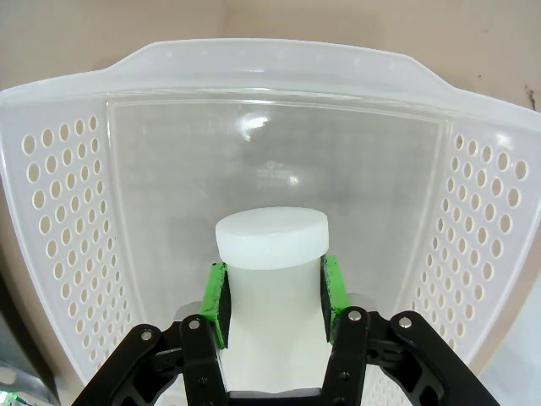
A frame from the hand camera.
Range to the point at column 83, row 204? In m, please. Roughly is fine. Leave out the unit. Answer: 0.14
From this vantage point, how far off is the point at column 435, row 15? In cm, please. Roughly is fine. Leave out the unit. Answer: 12
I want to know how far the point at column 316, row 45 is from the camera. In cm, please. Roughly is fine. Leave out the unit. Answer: 7
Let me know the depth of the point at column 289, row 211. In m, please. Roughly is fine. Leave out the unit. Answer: 0.15
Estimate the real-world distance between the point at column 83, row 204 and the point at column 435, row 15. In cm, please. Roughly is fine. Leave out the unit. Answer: 21
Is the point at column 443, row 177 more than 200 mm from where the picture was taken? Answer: No.
